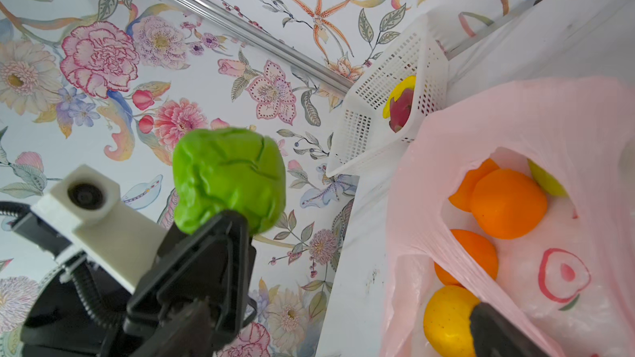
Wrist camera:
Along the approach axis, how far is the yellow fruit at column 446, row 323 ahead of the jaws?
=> Close to 133 mm.
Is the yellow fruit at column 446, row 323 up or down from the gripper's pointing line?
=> The gripper should go down.
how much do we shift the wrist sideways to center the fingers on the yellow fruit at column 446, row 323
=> 119 mm right.
